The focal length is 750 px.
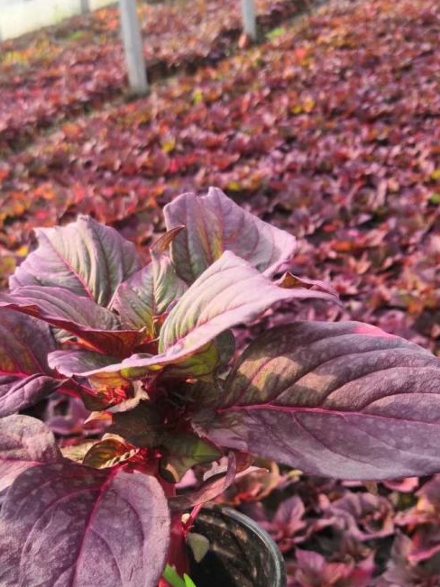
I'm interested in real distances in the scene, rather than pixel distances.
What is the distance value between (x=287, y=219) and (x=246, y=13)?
19.7 feet

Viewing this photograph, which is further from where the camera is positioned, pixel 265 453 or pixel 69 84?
pixel 69 84

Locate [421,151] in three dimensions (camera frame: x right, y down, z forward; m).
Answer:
(1.15, -0.81, 4.44)

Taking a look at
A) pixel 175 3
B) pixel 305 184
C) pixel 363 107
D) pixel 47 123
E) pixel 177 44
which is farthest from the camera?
pixel 175 3

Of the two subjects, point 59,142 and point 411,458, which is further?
point 59,142

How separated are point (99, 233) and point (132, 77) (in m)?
6.64

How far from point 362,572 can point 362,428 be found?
120 cm

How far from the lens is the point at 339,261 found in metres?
3.20

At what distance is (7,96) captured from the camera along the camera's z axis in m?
7.55

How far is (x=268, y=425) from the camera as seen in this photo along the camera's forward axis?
0.69 m

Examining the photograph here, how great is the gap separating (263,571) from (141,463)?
216mm

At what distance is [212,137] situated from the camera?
487 cm

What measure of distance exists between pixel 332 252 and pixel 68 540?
2.66 meters

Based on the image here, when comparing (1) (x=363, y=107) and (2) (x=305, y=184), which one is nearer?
(2) (x=305, y=184)

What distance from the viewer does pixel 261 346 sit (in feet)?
2.47

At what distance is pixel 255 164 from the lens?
4.41m

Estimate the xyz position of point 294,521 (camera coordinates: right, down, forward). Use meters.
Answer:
(0.19, 0.57, 1.87)

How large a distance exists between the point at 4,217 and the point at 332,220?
5.68 feet

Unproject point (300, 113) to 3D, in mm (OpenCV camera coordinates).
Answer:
(570, -1277, 5474)

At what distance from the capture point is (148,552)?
610mm

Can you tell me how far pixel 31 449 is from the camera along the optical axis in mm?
730

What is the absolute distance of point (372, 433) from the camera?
0.66 meters

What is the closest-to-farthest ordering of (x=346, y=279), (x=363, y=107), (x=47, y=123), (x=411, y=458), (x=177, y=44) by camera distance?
(x=411, y=458) → (x=346, y=279) → (x=363, y=107) → (x=47, y=123) → (x=177, y=44)
